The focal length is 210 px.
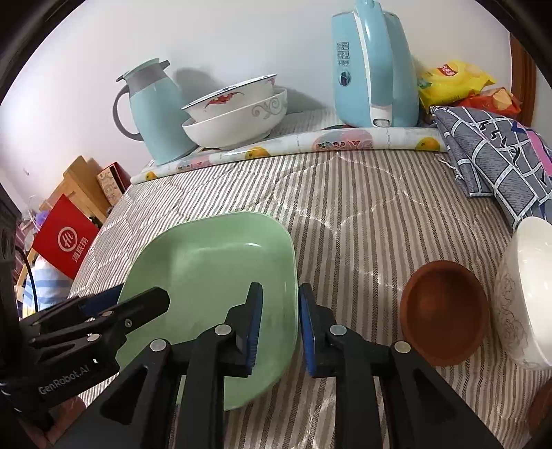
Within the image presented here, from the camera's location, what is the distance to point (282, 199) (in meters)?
0.24

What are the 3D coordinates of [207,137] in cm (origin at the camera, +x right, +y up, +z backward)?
(-11.3, 15.2, -29.1)

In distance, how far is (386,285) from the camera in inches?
5.86

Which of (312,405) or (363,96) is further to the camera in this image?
(363,96)

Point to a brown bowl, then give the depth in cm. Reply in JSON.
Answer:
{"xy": [445, 314], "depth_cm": 10.6}

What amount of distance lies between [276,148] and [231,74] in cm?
25.9

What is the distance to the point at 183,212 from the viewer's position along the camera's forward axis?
277 mm

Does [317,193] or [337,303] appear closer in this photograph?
[337,303]

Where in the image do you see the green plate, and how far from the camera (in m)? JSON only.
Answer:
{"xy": [207, 276], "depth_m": 0.180}

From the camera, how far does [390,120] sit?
0.787 ft

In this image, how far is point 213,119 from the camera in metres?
0.26

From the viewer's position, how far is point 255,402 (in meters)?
0.12

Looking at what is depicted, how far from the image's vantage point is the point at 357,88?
231 mm

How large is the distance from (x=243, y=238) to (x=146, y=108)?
0.36m

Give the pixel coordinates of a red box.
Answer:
[66, 238]

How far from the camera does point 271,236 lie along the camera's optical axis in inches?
6.89

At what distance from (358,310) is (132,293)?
0.18 metres

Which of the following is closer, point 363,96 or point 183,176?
point 363,96

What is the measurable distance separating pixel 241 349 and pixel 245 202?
0.655ft

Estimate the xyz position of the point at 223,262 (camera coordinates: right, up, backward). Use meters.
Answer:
(-0.051, -0.024, -0.185)

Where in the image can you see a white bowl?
[528, 294]
